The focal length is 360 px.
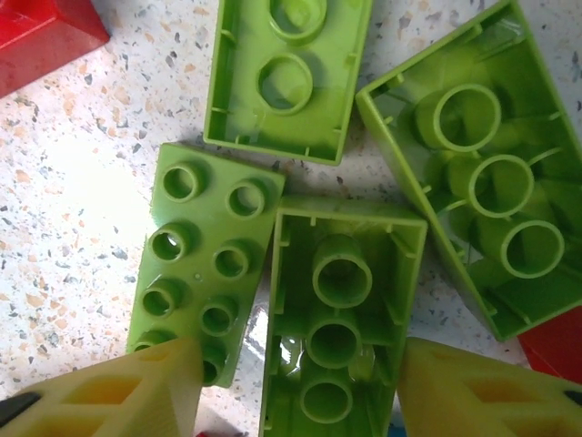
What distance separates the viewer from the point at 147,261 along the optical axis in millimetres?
93

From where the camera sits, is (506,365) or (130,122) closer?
(506,365)

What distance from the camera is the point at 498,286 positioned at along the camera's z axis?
0.304ft

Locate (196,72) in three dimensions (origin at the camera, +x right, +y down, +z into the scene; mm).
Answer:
(-24, -38, 91)

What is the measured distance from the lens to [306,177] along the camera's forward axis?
96 millimetres

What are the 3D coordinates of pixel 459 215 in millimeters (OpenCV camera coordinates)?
(43, -2, 91)

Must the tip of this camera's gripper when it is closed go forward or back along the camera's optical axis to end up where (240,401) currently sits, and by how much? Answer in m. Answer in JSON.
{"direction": "forward", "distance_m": 0.021}

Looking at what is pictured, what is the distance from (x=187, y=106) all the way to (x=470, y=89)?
0.067 meters

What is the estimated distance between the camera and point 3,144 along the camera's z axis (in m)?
0.097

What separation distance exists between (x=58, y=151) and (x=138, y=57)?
1.35 inches

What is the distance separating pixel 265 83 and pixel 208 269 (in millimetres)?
49

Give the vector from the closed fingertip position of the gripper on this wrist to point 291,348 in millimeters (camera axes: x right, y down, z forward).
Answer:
(-2, 0, 5)

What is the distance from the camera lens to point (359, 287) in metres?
0.083

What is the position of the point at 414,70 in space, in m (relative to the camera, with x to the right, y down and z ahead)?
(0.029, -0.036, 0.083)

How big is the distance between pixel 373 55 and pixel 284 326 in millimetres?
70

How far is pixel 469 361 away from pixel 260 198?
0.058 meters

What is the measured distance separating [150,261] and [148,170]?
0.082 ft

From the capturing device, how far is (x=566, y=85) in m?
0.087

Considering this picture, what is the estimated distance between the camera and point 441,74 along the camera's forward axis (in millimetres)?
82

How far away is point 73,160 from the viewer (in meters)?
0.098

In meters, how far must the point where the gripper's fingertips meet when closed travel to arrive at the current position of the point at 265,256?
0.028

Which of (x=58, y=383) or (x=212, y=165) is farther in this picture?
(x=212, y=165)

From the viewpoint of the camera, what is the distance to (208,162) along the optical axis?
87 millimetres

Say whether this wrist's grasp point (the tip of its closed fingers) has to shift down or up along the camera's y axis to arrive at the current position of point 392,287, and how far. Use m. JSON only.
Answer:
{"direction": "up", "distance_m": 0.019}
